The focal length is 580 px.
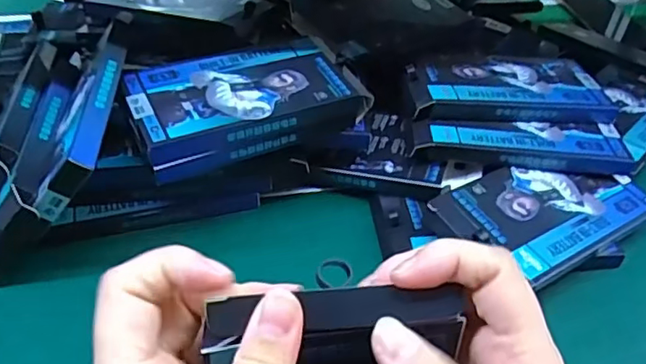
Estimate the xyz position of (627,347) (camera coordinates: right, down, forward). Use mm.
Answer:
(216, 117, 411)

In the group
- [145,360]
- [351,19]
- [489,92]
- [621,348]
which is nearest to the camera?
[145,360]

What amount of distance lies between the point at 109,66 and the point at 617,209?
40.6 centimetres

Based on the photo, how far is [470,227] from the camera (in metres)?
0.418

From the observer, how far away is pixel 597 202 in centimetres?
46.2

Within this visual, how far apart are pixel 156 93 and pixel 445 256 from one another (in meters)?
0.298

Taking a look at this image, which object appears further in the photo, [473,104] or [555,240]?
[473,104]

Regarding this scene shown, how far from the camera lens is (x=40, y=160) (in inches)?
15.94

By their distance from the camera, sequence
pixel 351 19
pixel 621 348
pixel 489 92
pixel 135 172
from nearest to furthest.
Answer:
pixel 621 348
pixel 135 172
pixel 489 92
pixel 351 19

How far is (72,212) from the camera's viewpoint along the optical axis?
448 mm

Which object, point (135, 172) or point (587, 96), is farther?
point (587, 96)

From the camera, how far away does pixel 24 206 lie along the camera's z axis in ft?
1.227

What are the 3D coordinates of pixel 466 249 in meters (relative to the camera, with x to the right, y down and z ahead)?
(0.052, 0.024, 0.208)

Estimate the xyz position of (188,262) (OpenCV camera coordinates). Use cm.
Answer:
(-4.6, 2.7, 19.8)

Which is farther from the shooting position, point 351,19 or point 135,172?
point 351,19

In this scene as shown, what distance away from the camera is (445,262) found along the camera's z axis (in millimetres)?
205

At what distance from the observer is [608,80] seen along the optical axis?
62.3 cm

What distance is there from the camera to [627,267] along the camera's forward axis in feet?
1.493

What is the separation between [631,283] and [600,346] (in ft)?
0.221

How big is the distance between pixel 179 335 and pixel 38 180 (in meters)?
0.236

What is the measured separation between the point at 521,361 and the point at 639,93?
19.84 inches

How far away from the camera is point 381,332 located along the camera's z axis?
7.95 inches

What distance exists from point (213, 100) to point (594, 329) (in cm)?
32.5
